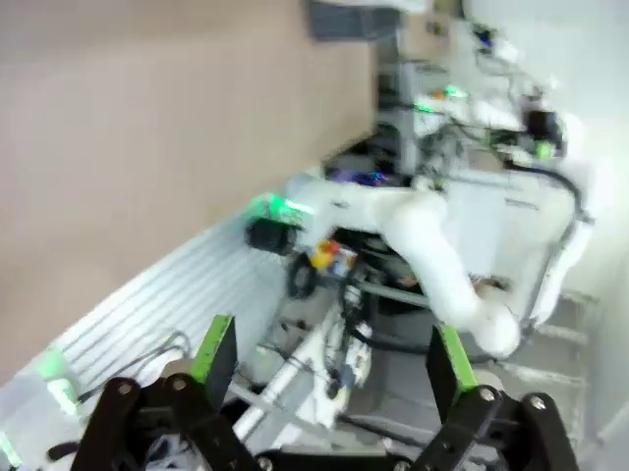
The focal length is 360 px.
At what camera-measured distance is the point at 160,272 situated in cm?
64.4

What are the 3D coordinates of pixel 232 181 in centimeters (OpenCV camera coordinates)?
(-13.4, -9.7, 56.6)

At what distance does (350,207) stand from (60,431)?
2.438ft

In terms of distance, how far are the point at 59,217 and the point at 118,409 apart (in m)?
0.351

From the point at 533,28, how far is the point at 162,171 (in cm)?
328.4

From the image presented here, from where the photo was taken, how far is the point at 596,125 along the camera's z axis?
2.409 metres

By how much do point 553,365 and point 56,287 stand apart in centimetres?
363.8

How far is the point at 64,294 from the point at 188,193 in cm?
22.8

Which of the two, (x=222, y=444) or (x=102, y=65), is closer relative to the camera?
(x=222, y=444)

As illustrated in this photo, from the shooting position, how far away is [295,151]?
2.278ft

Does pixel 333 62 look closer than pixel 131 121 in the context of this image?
No

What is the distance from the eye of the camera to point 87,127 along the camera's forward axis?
1.104 feet

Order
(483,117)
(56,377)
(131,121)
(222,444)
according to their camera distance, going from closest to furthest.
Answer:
(222,444) → (131,121) → (56,377) → (483,117)

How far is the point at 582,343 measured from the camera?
278.4cm

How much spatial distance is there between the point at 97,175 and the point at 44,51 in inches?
6.48

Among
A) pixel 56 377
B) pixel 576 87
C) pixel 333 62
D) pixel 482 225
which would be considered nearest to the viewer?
pixel 56 377

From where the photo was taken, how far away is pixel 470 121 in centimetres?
165.2

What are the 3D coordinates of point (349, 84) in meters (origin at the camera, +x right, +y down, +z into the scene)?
(0.085, -0.379, 0.809)

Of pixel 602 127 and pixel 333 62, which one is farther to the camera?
pixel 602 127

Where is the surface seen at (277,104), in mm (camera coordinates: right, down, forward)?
(-67, -247, 613)

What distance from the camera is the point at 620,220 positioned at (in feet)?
8.737

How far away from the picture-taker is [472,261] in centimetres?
194.4

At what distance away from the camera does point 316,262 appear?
3.433ft
